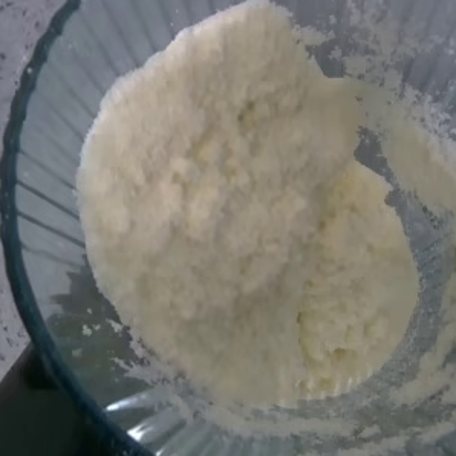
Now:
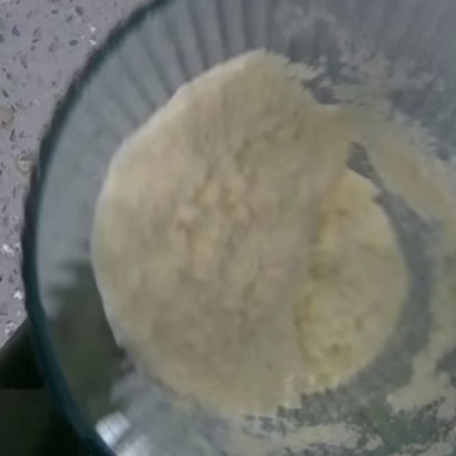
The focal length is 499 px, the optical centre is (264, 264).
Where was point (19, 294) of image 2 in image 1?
hidden
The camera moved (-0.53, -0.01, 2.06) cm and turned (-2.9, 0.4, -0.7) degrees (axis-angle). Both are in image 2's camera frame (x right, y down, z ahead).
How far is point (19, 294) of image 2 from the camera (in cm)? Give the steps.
In image 1: hidden, so can't triangulate
Depth ≈ 16.8 cm
